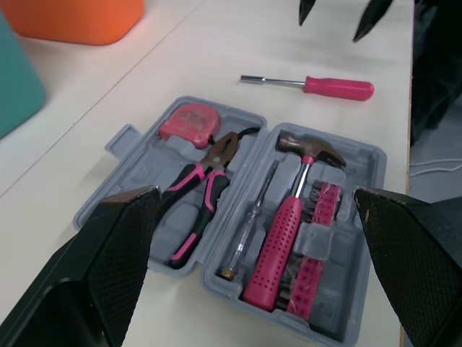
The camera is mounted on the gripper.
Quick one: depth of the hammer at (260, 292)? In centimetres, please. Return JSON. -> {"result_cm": 20.9}
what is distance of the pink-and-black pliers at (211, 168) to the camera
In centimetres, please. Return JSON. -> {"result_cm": 28.8}
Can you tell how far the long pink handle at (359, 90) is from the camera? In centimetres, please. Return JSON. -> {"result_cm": 36.0}
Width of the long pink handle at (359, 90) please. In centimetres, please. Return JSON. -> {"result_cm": 2.4}
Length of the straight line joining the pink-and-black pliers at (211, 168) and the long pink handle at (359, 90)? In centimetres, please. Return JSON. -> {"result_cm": 22.1}
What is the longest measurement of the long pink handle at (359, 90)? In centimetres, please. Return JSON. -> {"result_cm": 8.6}
